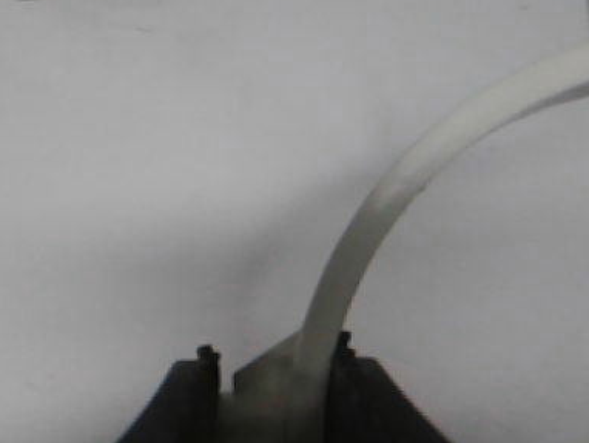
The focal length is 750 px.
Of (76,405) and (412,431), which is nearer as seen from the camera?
(412,431)

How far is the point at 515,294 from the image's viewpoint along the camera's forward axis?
0.785ft

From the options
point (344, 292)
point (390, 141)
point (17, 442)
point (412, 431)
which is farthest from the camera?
point (390, 141)

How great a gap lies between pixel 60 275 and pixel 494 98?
0.488ft

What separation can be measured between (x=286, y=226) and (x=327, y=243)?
1.4 cm

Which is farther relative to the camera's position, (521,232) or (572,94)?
(521,232)

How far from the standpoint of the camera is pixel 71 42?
0.765 feet

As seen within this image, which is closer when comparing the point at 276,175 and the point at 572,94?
the point at 572,94

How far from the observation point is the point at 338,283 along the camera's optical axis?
125mm

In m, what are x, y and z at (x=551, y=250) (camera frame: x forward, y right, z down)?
(0.242, 0.081, 0.009)

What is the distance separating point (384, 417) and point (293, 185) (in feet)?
0.467

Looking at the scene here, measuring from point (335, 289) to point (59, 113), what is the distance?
0.139 meters

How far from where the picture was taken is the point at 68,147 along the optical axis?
230 mm

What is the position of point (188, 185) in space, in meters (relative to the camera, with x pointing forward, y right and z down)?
(0.233, -0.033, -0.011)

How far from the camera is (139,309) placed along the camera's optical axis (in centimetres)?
22.7

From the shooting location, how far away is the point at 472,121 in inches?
4.88

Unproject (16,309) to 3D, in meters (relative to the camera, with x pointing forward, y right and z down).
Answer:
(0.223, -0.083, 0.026)

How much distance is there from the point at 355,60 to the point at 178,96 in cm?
5.7

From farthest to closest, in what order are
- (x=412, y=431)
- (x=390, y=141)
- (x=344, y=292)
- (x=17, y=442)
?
(x=390, y=141) → (x=17, y=442) → (x=344, y=292) → (x=412, y=431)

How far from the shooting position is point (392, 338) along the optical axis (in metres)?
0.235

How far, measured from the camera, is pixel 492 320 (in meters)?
0.238

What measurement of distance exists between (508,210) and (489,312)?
33 millimetres

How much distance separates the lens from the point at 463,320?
9.33 inches
